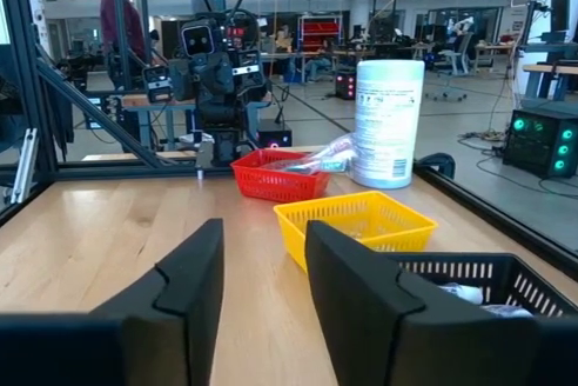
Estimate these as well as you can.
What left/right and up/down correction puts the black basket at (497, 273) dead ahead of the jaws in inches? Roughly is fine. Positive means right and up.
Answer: +9, -6
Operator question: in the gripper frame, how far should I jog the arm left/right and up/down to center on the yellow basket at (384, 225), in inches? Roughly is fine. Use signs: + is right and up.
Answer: +7, -7
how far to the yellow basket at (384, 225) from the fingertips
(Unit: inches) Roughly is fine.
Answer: 17
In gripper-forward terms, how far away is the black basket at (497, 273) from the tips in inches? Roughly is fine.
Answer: 8
